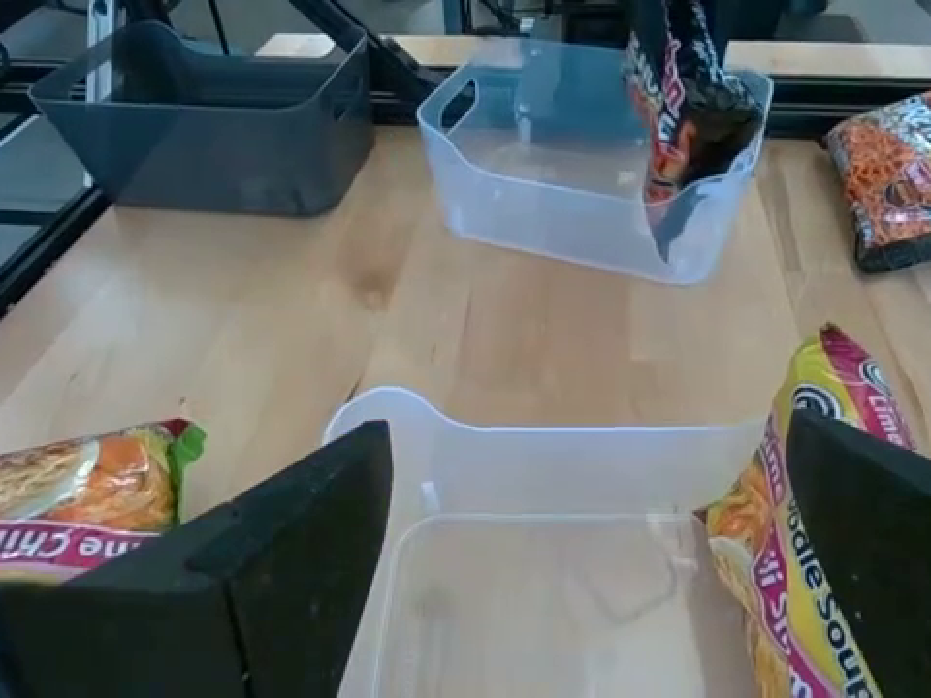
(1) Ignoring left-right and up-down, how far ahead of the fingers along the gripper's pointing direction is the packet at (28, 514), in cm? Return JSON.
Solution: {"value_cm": 8.1}
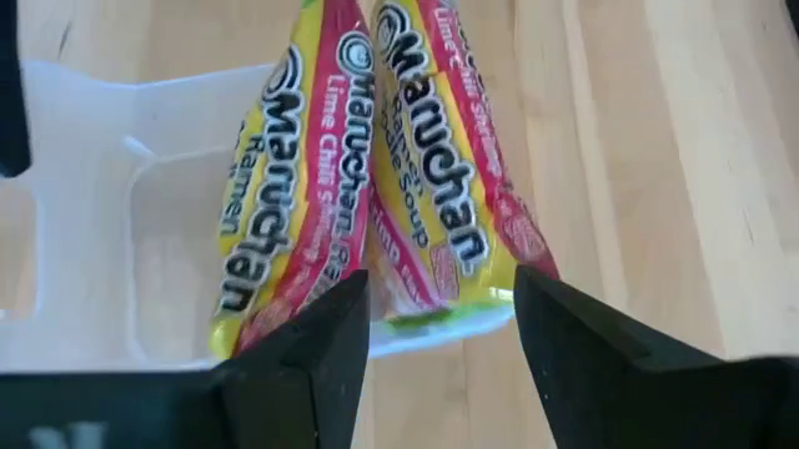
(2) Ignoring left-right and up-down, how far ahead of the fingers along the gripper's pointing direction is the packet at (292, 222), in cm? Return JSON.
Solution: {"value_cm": 1.8}
